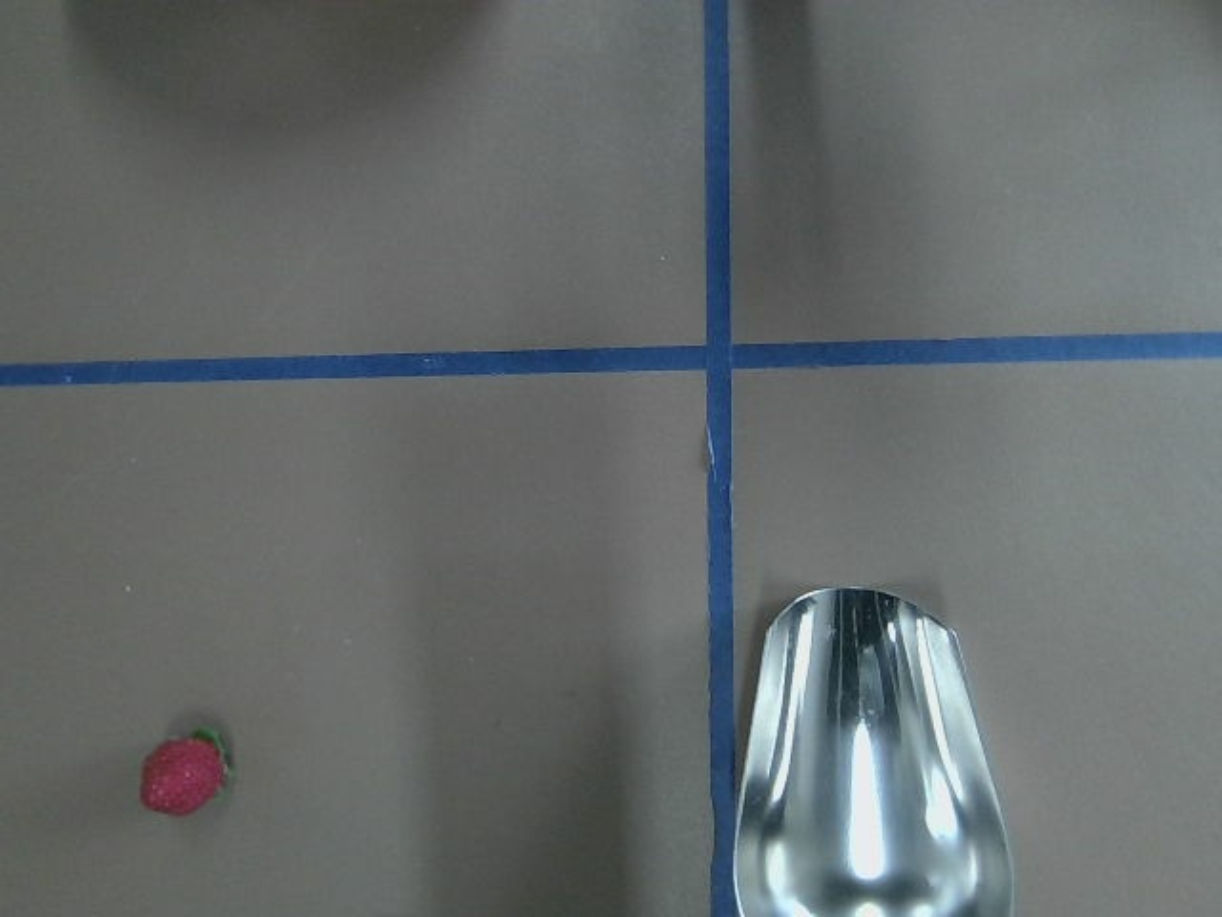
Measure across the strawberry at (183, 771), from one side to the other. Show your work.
Real size ≈ 3.1 cm
Opposite edges: (168, 740), (201, 807)
Size in pixels = √((201 − 168)² + (807 − 740)²) = 75 px
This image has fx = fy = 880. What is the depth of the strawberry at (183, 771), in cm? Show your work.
Distance from the camera = focal length × real size ÷ size in pixels = 880 × 3.1 ÷ 75 = 36.4 cm
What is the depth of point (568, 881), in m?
0.36
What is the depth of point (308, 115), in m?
0.38
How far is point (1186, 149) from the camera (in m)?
0.34
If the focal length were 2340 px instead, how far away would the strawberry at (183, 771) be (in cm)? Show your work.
Distance from the camera = focal length × real size ÷ size in pixels = 2340 × 3.1 ÷ 75 = 96.7 cm
